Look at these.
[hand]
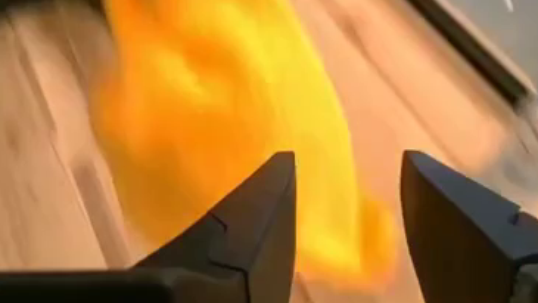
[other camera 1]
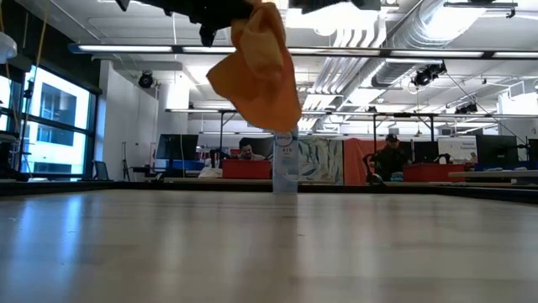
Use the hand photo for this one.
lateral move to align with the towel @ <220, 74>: 0.039 metres to the left
